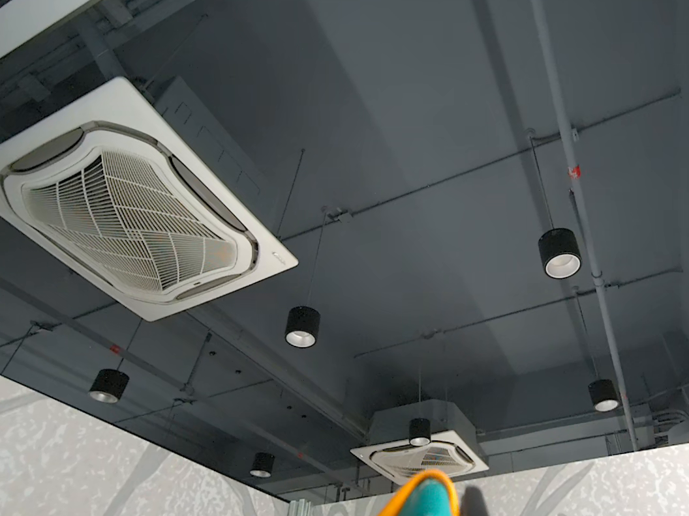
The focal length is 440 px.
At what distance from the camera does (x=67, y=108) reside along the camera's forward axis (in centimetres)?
175.6

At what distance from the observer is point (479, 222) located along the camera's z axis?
2872 mm

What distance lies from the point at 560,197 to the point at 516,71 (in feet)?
2.800

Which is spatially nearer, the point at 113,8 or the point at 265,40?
the point at 113,8

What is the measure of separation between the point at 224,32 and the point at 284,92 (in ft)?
1.206

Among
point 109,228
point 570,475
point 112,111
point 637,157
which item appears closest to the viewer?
point 570,475

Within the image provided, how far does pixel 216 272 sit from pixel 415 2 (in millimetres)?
1518

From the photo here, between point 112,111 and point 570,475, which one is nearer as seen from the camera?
point 570,475

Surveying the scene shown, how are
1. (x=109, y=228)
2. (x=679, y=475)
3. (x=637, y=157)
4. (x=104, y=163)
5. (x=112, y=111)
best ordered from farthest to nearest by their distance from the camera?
(x=637, y=157) → (x=109, y=228) → (x=104, y=163) → (x=112, y=111) → (x=679, y=475)

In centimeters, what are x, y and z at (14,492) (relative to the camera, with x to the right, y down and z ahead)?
(-33.1, 23.0, 54.1)

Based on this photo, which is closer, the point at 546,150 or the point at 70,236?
the point at 70,236

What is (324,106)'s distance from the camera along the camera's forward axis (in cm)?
253.2

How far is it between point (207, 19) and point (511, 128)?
1.633m

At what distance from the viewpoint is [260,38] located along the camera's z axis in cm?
235.2

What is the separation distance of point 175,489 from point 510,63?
2229 millimetres

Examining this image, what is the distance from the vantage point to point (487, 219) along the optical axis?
2.850 m

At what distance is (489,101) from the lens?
232.4 centimetres

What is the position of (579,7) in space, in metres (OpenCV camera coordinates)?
(1.122, -1.125, 1.923)

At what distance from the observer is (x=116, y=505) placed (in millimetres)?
615

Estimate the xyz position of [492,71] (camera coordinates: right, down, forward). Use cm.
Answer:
(78.7, -91.9, 221.0)

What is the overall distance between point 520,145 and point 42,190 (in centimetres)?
225.3

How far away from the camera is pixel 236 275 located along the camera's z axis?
2244mm

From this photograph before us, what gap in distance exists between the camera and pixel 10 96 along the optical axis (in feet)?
7.125
